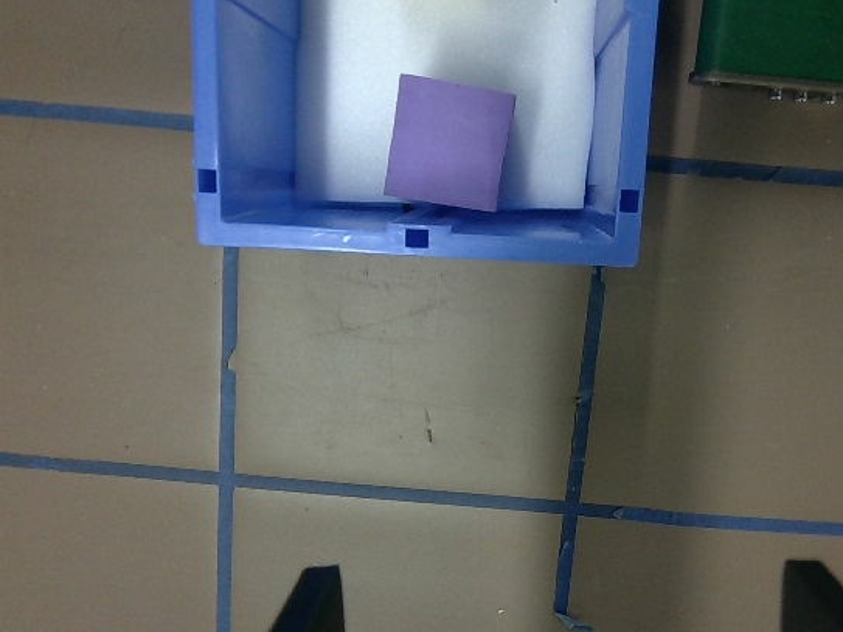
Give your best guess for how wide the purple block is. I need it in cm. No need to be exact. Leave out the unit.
6
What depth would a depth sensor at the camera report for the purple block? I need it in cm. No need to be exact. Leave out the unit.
36
